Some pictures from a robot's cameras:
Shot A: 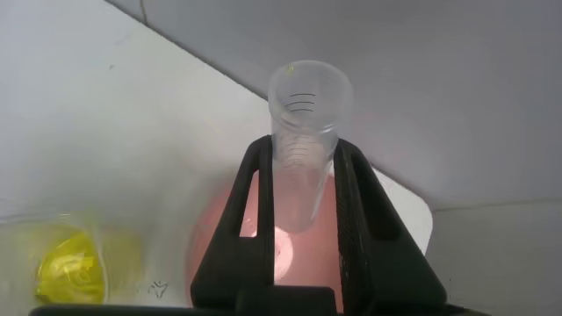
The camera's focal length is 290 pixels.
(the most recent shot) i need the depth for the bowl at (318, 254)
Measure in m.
Approx. 0.263 m
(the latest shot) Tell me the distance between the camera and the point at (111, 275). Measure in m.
Approx. 0.228 m
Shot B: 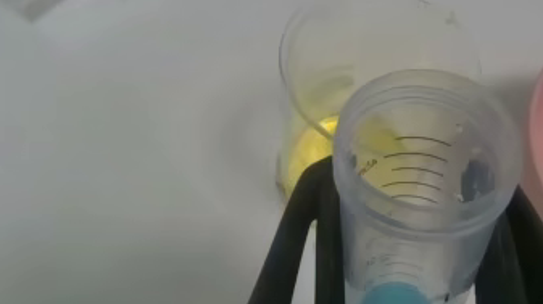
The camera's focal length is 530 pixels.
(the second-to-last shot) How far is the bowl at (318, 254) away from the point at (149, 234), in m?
Approx. 0.151 m
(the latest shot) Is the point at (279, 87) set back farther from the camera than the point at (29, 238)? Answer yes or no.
Yes
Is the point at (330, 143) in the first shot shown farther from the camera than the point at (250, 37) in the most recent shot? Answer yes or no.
No
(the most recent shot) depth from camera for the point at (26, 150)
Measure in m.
Approx. 0.301 m
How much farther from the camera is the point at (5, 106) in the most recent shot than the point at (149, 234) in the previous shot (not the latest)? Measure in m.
0.066 m
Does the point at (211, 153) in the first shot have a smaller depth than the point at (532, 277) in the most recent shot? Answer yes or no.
No
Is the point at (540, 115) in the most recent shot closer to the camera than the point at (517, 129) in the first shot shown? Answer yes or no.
No
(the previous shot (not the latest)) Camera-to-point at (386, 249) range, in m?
Approx. 0.077 m
